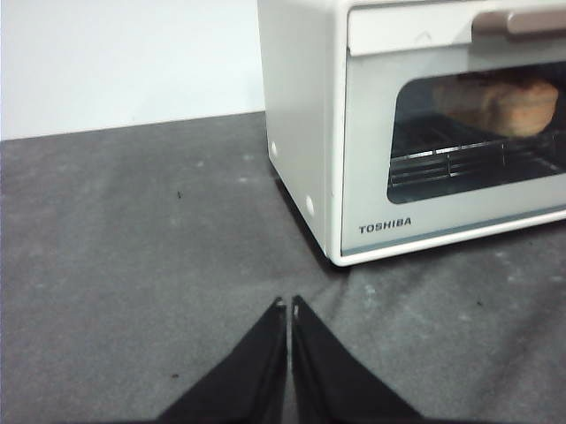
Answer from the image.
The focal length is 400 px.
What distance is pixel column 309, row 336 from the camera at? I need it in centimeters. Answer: 9.1 cm
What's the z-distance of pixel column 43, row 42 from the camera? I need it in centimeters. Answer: 57.2 cm
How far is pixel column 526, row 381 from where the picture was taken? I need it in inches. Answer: 9.4 in
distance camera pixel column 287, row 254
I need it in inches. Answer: 13.9 in
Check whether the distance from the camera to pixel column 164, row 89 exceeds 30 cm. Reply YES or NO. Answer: YES
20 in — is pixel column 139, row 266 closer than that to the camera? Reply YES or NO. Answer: YES
